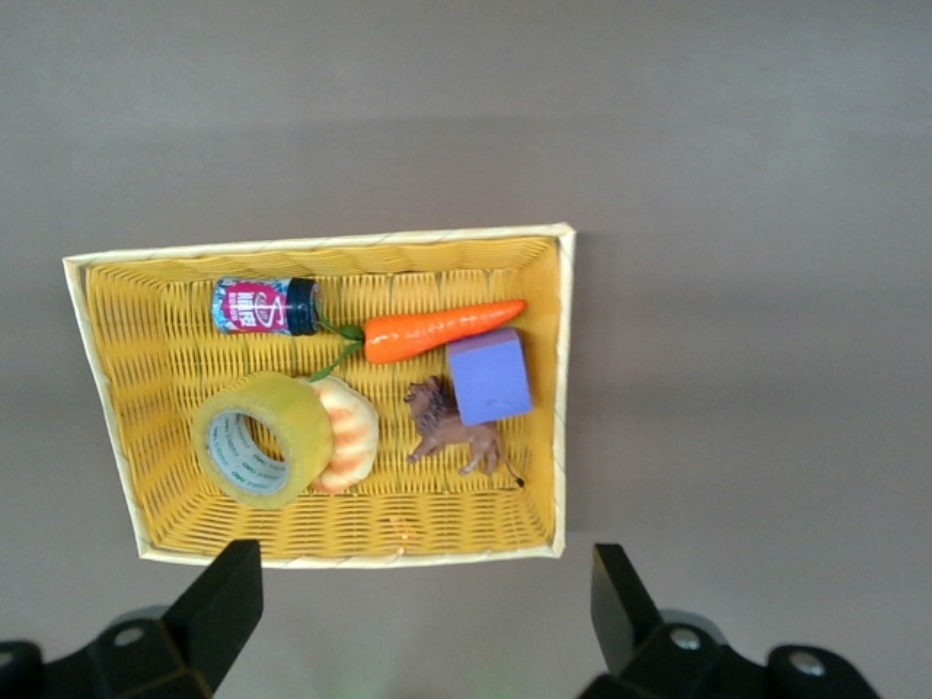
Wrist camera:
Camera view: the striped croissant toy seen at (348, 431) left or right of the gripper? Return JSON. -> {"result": "left"}
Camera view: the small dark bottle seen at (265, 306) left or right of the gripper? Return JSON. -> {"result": "left"}
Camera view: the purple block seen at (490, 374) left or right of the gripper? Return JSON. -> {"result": "right"}
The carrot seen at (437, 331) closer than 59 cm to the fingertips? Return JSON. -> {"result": true}
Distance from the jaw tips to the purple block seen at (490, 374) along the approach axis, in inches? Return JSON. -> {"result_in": 11.5}
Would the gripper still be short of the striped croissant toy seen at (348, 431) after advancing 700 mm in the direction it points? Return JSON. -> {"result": false}
